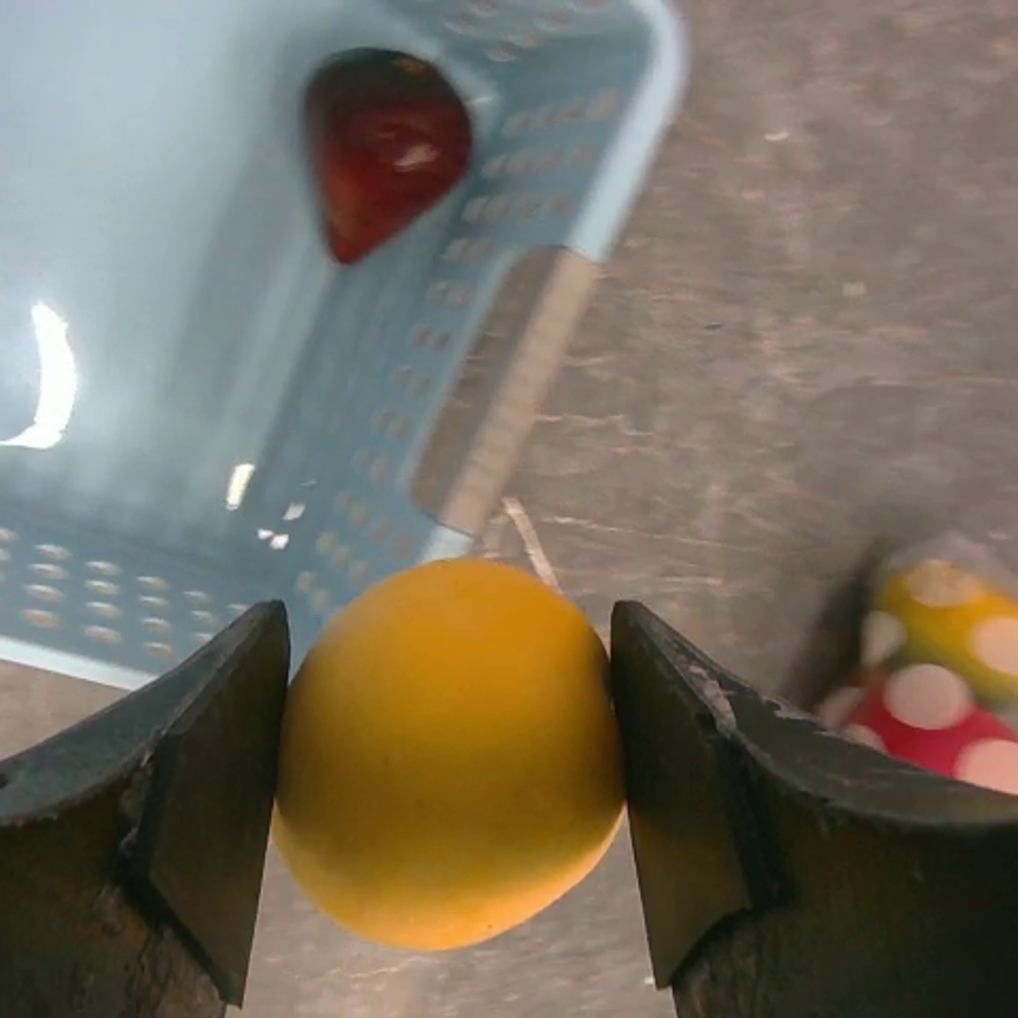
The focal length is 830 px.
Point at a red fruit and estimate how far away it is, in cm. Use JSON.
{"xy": [391, 132], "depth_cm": 22.6}
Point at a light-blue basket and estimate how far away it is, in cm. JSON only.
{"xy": [94, 408], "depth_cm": 25.2}
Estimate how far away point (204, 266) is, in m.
0.253
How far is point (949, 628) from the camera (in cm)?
36.4
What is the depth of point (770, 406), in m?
0.363
